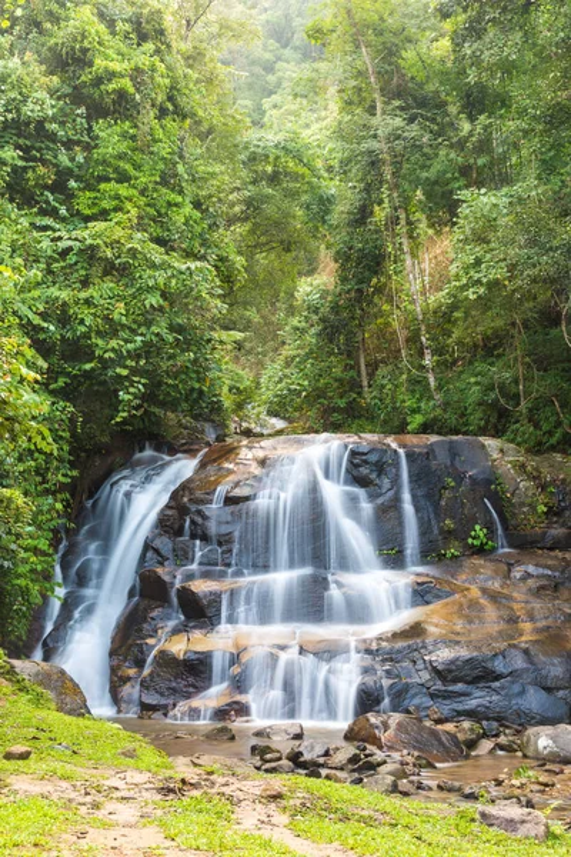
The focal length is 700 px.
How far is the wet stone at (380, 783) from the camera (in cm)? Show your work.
Edge pixels: (363, 782), (398, 786)
Physical size ≈ 33.3 cm
Size in the image = √((398 − 363)² + (786 − 782)²) = 35 px
Distance = focal length × physical size ÷ size in the image = 700 × 33.3 ÷ 35 = 666.0 cm
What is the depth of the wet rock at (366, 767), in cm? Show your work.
Edge pixels: (352, 769), (379, 764)
Physical size ≈ 28.8 cm
Size in the image = √((379 − 352)² + (769 − 764)²) = 27 px
Distance = focal length × physical size ÷ size in the image = 700 × 28.8 ÷ 27 = 746.7 cm
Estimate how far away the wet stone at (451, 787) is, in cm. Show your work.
Edge pixels: (436, 784), (463, 789)
Physical size ≈ 27.7 cm
Size in the image = √((463 − 436)² + (789 − 784)²) = 27 px
Distance = focal length × physical size ÷ size in the image = 700 × 27.7 ÷ 27 = 718.1 cm
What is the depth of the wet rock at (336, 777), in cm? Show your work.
Edge pixels: (322, 774), (348, 779)
Physical size ≈ 26.4 cm
Size in the image = √((348 − 322)² + (779 − 774)²) = 26 px
Distance = focal length × physical size ÷ size in the image = 700 × 26.4 ÷ 26 = 710.8 cm
